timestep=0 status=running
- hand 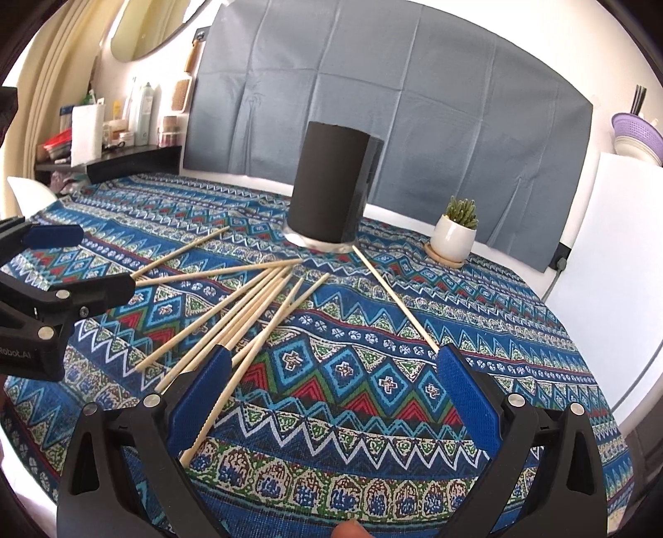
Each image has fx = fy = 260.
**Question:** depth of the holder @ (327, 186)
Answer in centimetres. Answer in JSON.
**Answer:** {"value_cm": 30.2}

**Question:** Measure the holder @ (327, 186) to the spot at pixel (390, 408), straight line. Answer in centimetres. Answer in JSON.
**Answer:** {"value_cm": 25.3}

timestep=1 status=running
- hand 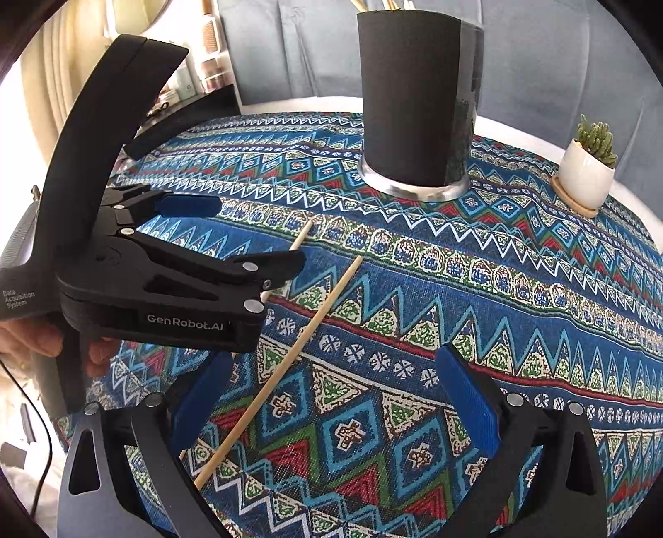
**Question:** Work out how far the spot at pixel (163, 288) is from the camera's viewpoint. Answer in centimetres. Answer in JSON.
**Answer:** {"value_cm": 7.5}

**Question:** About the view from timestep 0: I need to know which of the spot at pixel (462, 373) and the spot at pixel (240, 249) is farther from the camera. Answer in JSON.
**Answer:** {"value": "spot at pixel (240, 249)"}

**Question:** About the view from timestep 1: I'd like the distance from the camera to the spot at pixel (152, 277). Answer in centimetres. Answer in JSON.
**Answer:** {"value_cm": 7.1}

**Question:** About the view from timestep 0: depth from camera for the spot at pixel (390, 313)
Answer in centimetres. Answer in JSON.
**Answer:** {"value_cm": 24.8}

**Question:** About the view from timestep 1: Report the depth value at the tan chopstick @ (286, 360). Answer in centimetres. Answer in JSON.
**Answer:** {"value_cm": 13.2}

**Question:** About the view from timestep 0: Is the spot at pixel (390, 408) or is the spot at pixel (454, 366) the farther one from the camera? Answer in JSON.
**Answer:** {"value": "spot at pixel (390, 408)"}

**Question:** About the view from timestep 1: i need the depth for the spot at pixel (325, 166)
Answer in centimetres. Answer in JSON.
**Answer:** {"value_cm": 25.9}

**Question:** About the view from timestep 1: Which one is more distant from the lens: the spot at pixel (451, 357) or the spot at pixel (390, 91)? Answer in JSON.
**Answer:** {"value": "spot at pixel (390, 91)"}

